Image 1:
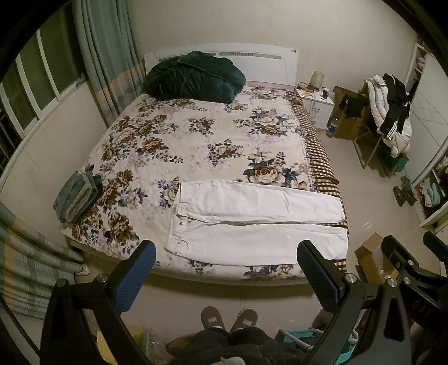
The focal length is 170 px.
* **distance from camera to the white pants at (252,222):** 68.1 cm
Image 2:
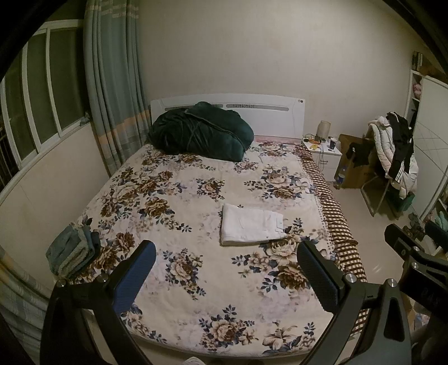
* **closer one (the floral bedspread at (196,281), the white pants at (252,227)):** the floral bedspread
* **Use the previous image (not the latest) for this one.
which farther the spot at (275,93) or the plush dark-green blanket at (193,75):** the spot at (275,93)
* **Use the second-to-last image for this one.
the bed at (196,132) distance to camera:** 100.7 cm
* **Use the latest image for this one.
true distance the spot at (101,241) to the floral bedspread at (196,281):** 54.3 cm
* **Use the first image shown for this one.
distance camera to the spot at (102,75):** 95.5 cm
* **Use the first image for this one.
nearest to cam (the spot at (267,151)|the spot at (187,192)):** the spot at (187,192)
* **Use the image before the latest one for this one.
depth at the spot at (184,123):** 106.1 cm
